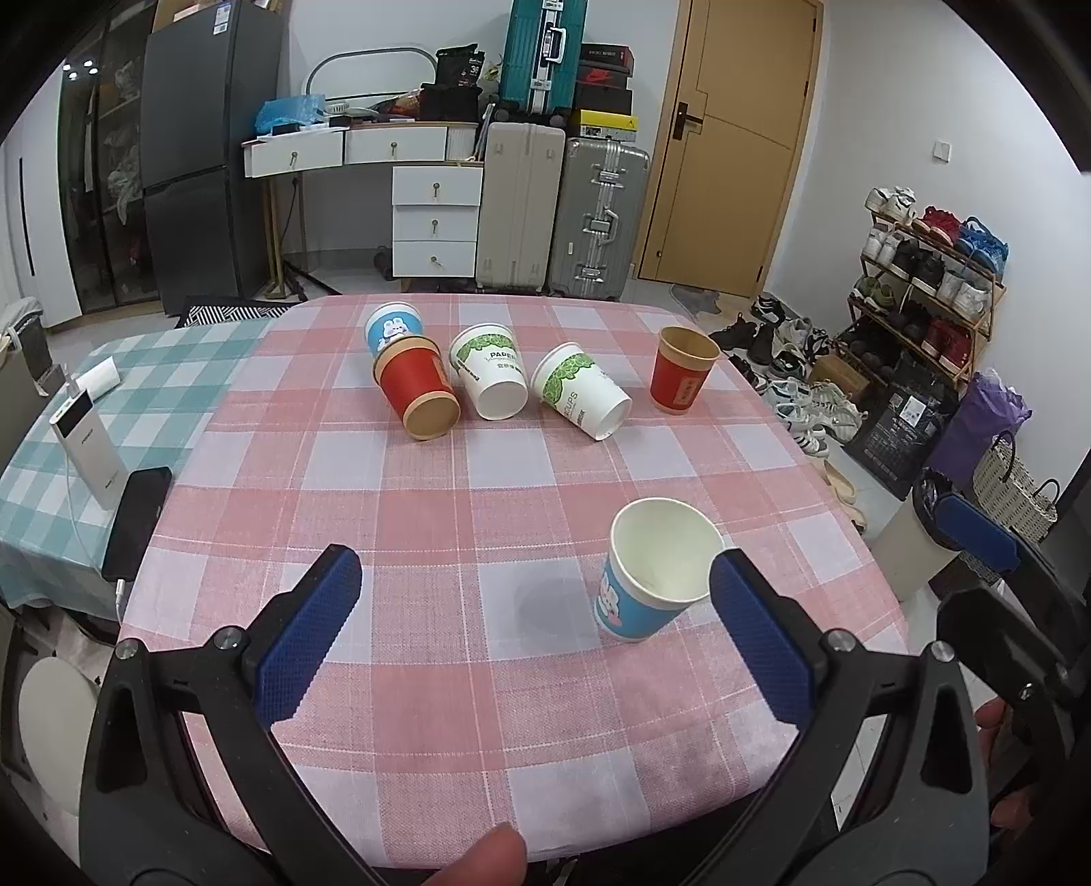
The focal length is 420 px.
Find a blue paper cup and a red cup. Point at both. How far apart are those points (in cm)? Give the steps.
Blue paper cup: at (665, 546), depth ≈ 26.6 cm
Red cup: at (410, 373), depth ≈ 37.7 cm
Difference across the image ≈ 24.1 cm
Depth difference = 37.7 − 26.6 = 11.1 cm
Total distance = √(difference across the image² + depth difference²) = √(24.1² + 11.1²) = 26.5 cm
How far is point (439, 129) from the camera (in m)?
1.267
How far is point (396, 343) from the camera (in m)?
0.395
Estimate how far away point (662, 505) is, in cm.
25.7
